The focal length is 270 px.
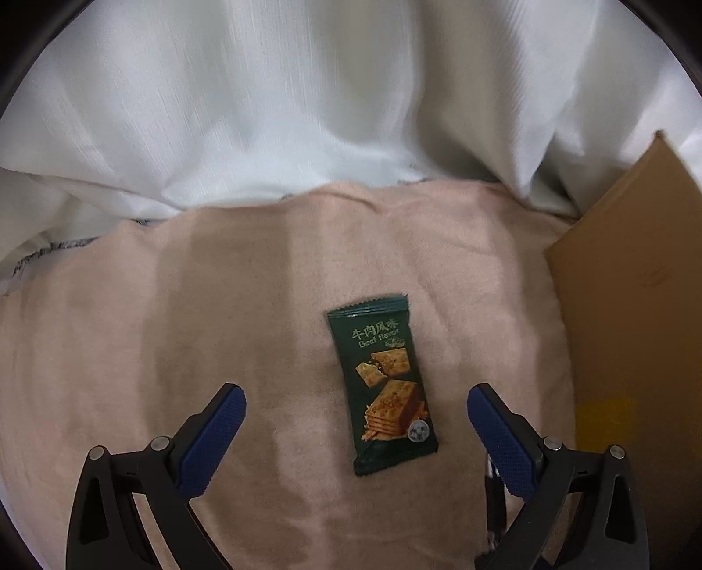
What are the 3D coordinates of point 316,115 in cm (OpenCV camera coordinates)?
(-2.9, -14.5, 16.9)

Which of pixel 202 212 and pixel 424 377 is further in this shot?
pixel 202 212

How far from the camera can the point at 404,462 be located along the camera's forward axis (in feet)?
0.428

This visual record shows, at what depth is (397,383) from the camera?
141 mm

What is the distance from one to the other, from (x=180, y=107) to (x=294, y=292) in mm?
159

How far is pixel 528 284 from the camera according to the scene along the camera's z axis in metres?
0.179

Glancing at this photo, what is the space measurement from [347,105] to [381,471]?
245 mm

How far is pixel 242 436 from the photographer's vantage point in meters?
0.132

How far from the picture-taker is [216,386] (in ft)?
0.462

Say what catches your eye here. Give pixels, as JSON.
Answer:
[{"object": "pen", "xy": [494, 504]}]

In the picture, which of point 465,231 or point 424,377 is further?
point 465,231

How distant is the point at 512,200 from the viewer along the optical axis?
204mm

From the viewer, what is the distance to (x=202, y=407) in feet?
0.442

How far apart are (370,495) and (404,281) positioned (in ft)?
0.441

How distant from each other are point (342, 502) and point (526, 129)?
0.273 m

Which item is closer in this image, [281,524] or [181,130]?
[281,524]

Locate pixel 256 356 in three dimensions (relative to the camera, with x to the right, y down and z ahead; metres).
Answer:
(-0.058, 0.031, 0.150)

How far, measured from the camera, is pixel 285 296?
16.5 centimetres
